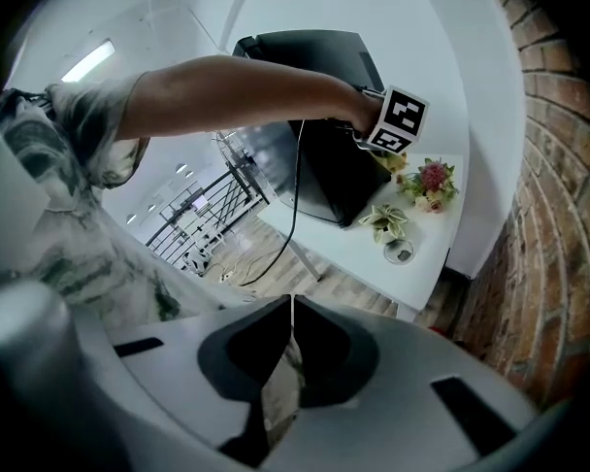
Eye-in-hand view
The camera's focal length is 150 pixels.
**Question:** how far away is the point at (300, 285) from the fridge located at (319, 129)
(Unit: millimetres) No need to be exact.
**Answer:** 1242 millimeters

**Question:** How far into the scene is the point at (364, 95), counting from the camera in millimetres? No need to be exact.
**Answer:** 145 millimeters

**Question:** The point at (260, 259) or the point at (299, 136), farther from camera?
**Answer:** the point at (260, 259)

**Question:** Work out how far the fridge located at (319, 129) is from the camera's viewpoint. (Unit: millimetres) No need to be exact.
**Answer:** 254 millimeters

